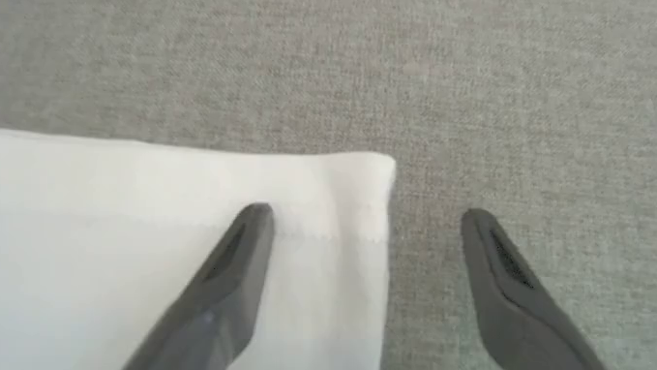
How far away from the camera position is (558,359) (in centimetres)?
7.0

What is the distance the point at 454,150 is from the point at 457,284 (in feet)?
0.107

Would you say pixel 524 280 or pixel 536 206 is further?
pixel 536 206

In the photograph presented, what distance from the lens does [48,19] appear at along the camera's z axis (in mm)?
131

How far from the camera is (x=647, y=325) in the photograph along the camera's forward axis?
0.099m

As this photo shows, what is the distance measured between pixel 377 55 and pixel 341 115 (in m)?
0.021

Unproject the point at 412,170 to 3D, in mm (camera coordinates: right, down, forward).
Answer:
(20, -3, 114)

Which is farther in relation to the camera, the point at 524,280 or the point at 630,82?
the point at 630,82

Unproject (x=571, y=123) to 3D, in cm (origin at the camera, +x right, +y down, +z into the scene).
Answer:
(6.1, -1.5, 11.7)

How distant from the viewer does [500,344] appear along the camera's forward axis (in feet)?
0.271

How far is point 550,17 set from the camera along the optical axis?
5.08 inches

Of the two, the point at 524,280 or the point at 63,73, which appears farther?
the point at 63,73

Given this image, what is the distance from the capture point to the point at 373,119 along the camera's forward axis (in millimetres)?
118

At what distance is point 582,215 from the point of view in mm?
109

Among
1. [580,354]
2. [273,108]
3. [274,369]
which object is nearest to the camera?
[580,354]

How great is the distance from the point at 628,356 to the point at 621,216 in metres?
0.031

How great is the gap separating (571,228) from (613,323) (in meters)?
0.022

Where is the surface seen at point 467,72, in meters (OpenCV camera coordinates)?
(0.036, -0.029, 0.123)

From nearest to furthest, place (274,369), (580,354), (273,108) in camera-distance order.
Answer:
(580,354) → (274,369) → (273,108)

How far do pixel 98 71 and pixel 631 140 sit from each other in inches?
5.39

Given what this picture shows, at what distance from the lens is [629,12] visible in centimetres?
13.0

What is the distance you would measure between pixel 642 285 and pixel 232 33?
117 millimetres

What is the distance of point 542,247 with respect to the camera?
0.107 meters
